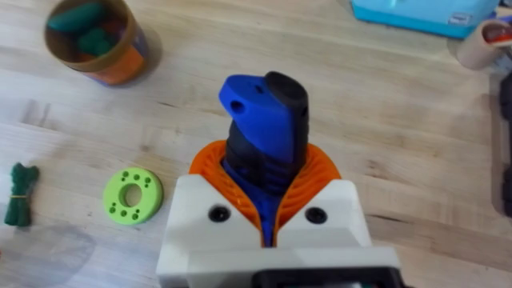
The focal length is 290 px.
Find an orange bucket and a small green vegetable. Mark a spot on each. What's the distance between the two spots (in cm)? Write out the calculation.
Orange bucket: at (120, 65), depth ≈ 48.0 cm
Small green vegetable: at (19, 192), depth ≈ 48.0 cm
Difference across the image ≈ 26.7 cm
Depth difference = 48.0 - 48.0 = 0.0 cm
Straight-line distance = √(difference across the image² + depth difference²) = √(26.7² + 0.0²) = 26.7 cm
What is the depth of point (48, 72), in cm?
57.1
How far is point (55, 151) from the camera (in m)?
0.517
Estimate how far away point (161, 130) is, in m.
0.516
